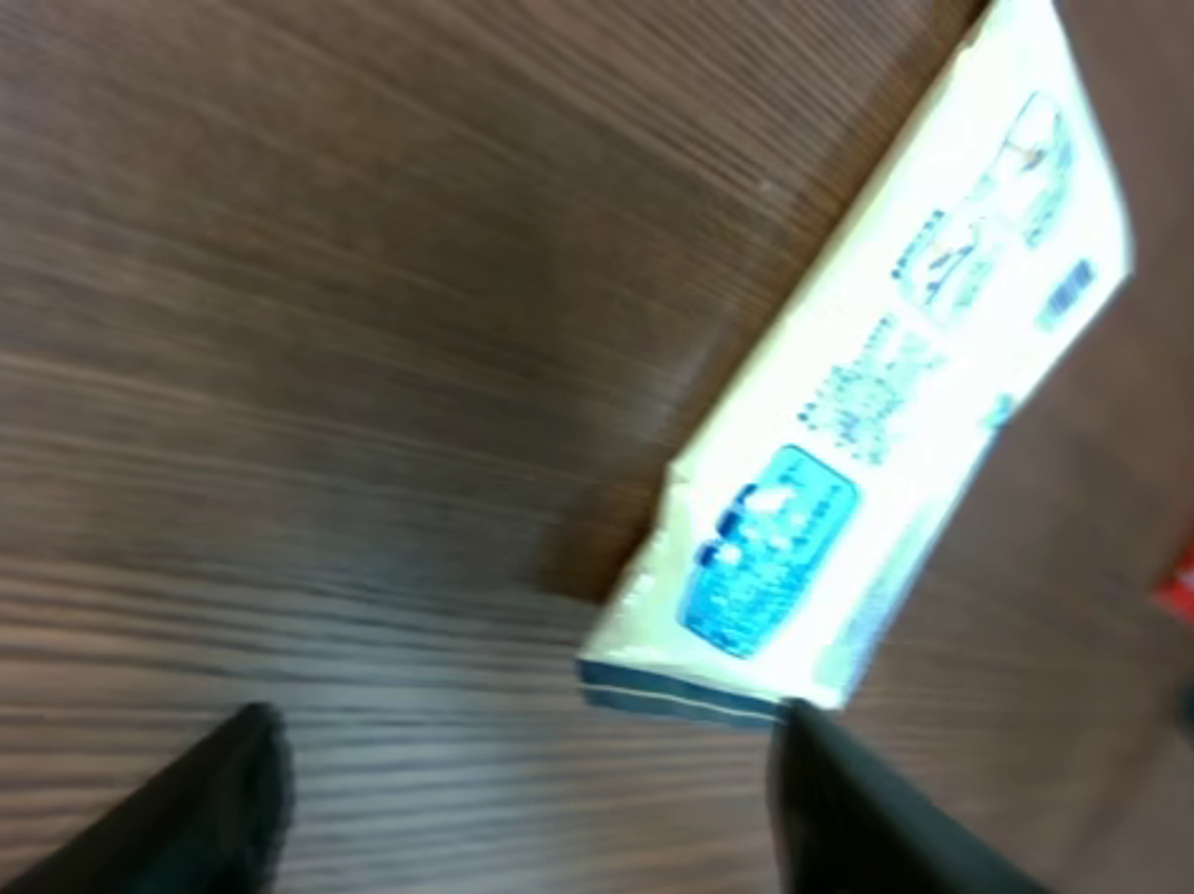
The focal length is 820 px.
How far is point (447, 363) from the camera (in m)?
0.181
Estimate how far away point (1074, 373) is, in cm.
34.4
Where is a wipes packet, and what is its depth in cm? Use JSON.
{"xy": [973, 263], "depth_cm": 22.4}
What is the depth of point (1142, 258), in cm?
33.4
